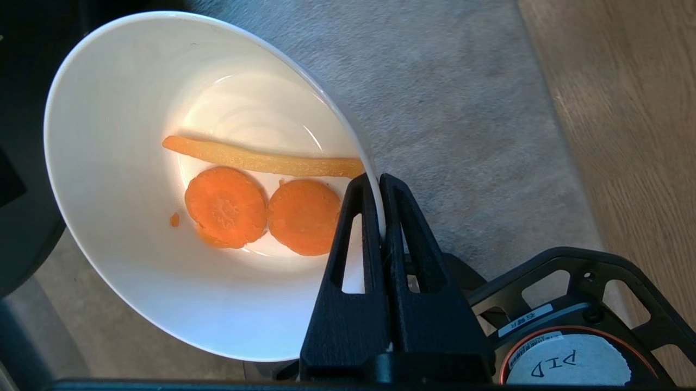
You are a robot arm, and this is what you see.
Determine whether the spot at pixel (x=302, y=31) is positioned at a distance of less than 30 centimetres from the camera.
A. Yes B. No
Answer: B. No
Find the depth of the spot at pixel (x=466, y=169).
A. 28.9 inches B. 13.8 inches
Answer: A. 28.9 inches
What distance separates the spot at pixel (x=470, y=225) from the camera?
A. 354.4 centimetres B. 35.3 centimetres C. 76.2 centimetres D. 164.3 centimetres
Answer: C. 76.2 centimetres
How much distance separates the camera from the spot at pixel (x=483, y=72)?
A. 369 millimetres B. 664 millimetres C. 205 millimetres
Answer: B. 664 millimetres
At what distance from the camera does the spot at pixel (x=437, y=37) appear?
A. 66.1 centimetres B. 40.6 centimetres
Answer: A. 66.1 centimetres
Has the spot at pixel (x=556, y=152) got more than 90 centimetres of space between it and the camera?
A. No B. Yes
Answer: A. No
